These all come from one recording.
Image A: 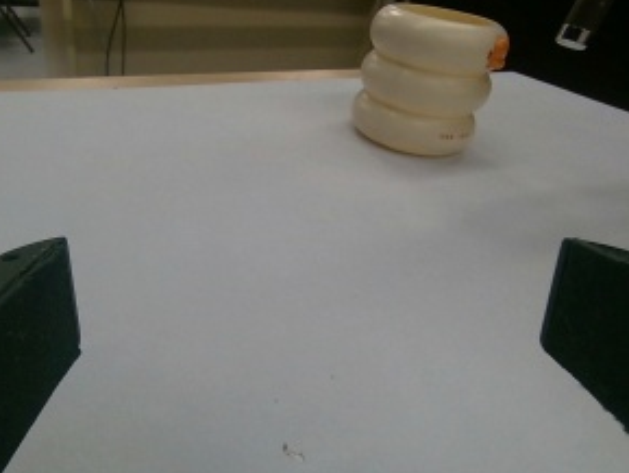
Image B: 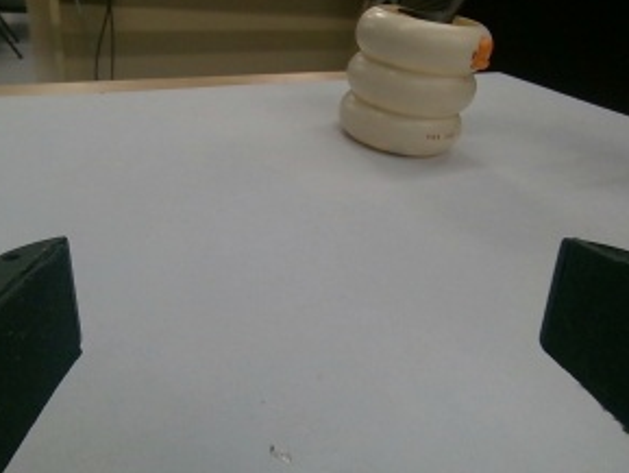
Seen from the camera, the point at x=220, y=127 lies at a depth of 15 inches.
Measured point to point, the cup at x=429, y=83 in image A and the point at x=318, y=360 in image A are 10 inches apart.
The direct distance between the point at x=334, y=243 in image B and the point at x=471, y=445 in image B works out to 5 inches.
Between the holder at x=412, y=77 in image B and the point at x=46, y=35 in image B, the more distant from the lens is the point at x=46, y=35 in image B.
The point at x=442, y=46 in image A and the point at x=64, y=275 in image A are 13 inches apart.
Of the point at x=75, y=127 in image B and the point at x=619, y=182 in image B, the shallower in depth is the point at x=75, y=127 in image B.
